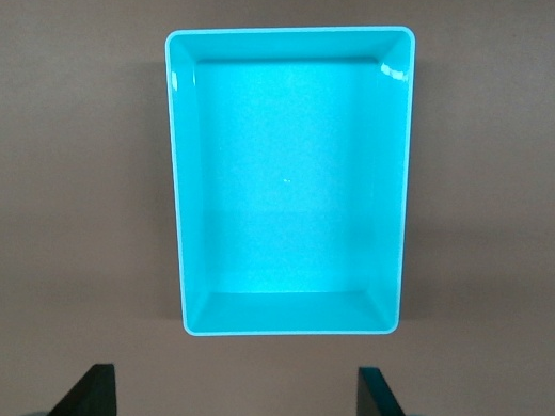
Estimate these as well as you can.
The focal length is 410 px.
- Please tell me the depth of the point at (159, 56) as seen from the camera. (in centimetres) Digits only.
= 44.5
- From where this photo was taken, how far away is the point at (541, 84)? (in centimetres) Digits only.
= 45.5
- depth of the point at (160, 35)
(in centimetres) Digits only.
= 44.2
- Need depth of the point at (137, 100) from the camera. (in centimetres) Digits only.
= 45.2
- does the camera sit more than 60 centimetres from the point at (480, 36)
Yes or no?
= No
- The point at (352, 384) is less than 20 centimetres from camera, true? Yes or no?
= No
